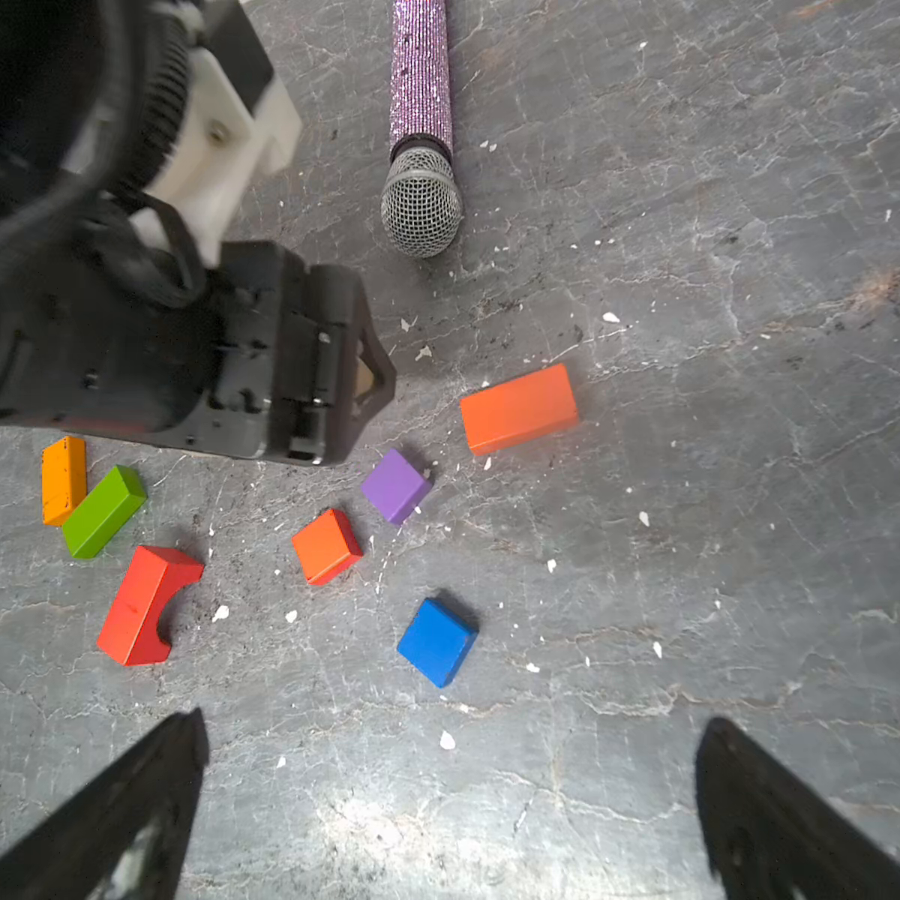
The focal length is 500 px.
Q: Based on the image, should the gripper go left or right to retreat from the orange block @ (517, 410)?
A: Left.
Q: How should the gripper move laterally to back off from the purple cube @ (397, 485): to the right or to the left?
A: Right.
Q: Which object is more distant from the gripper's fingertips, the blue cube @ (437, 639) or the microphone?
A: The microphone.
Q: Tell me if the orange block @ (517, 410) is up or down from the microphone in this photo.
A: Down.
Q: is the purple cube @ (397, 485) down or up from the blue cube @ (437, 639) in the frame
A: Up.
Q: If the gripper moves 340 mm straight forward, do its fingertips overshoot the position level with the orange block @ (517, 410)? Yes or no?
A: Yes.
